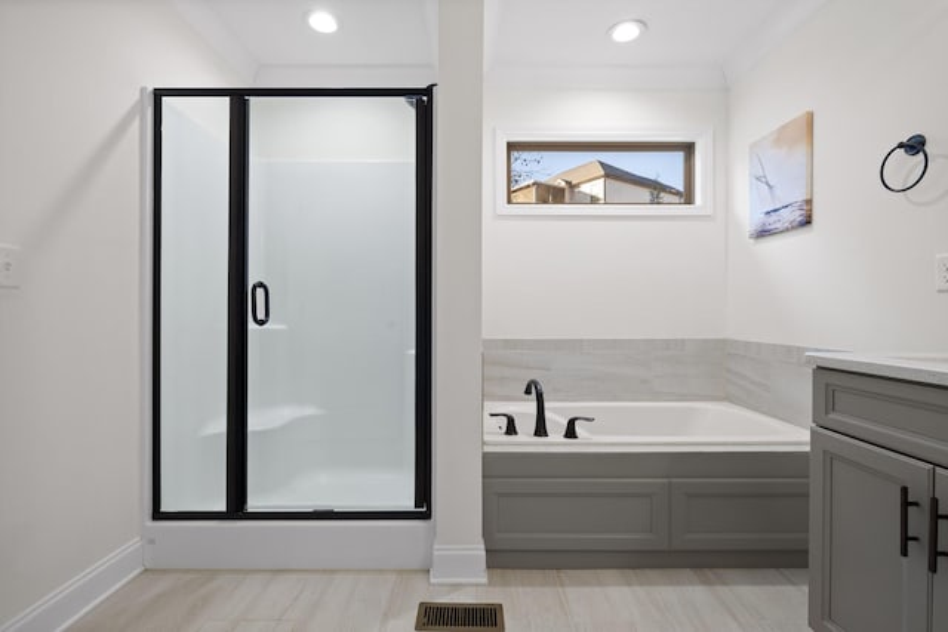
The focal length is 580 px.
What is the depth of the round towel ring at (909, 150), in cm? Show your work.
Endpoints: (908, 136), (908, 191)
Real size ≈ 18.8 cm
Size in pixels = 191 − 136 = 55 px
Distance = focal length × real size / size in pixels = 580 × 18.8 / 55 = 198.3 cm
